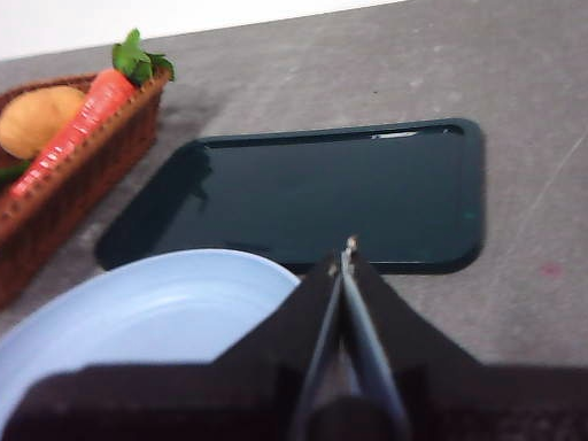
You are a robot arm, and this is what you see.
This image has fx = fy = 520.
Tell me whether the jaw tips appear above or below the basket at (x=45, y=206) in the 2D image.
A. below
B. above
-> A
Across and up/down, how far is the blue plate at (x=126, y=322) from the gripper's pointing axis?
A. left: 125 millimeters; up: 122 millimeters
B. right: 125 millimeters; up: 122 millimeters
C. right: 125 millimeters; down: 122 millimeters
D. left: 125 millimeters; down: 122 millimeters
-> D
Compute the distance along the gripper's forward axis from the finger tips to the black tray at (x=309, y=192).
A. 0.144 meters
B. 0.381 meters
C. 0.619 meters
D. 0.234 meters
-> D
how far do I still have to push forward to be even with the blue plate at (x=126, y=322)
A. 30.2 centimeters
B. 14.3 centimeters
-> B
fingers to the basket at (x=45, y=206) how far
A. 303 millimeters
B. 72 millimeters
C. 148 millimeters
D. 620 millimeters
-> A
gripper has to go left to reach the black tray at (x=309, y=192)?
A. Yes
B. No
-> A
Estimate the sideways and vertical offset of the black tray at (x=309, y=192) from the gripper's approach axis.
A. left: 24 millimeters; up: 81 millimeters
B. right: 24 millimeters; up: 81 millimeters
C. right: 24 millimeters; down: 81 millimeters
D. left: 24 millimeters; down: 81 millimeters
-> D
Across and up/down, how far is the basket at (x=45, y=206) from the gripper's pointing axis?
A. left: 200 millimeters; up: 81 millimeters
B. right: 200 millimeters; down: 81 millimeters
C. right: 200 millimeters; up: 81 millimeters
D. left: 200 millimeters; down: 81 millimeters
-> D
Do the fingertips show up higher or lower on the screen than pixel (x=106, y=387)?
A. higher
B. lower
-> A
